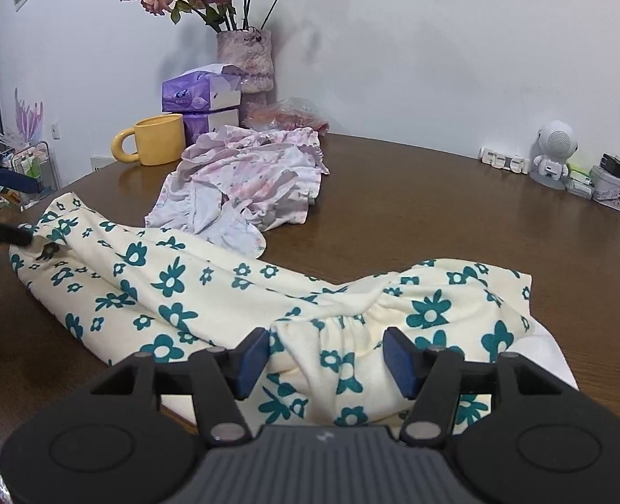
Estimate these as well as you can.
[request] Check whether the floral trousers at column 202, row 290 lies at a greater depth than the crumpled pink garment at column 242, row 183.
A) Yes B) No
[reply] B
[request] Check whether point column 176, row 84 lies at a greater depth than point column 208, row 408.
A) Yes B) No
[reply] A
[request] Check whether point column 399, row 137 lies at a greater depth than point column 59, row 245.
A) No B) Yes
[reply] B
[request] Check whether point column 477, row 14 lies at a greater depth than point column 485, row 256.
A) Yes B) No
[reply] A
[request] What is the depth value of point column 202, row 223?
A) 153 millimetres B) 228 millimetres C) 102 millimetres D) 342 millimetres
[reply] D
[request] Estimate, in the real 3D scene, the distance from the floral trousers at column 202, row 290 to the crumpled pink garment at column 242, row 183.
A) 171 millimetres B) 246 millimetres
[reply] A
